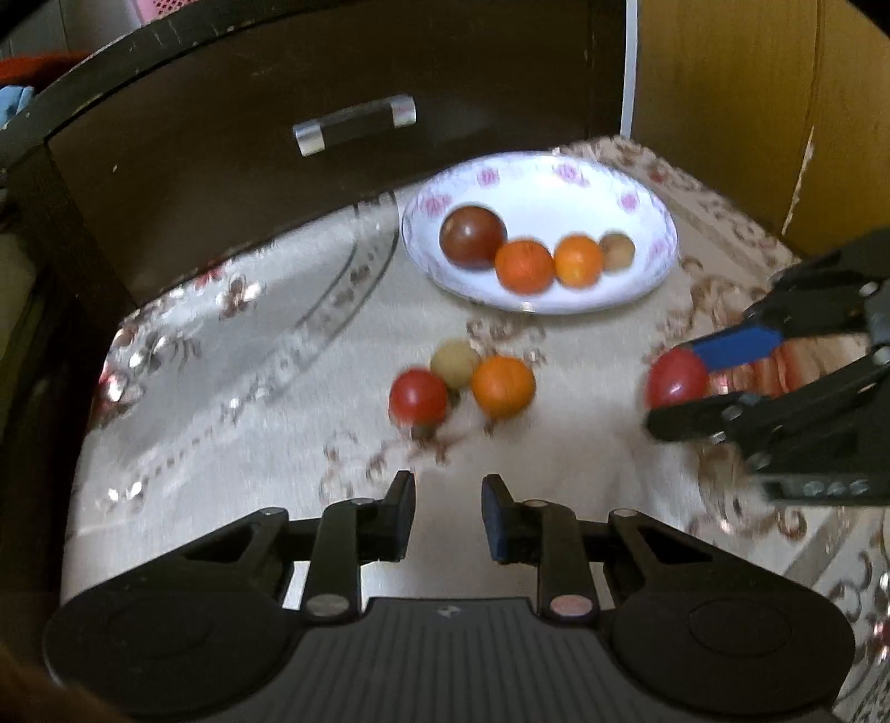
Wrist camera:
Which of the two, the yellow wooden cabinet at (750, 112) or the yellow-green fruit at (455, 365), is further from the camera?
=> the yellow wooden cabinet
Tell me if the small red tomato at (418, 396) would slide into a 4 cm opening without touching the sides. Yes or no?
=> yes
Could you tell me the width of the orange at (502, 386)? Give it in centimeters. A rough figure will do.
=> approx. 3 cm
